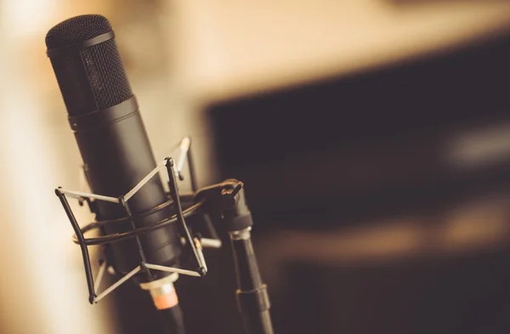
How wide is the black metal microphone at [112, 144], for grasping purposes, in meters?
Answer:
0.050
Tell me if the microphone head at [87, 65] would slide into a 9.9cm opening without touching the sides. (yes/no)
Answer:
Yes
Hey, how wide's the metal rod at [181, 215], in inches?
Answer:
0.2
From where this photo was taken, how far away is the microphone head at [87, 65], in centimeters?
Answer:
64.6
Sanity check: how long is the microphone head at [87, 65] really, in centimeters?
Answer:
7.1
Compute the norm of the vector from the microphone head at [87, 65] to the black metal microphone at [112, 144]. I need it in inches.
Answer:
2.5
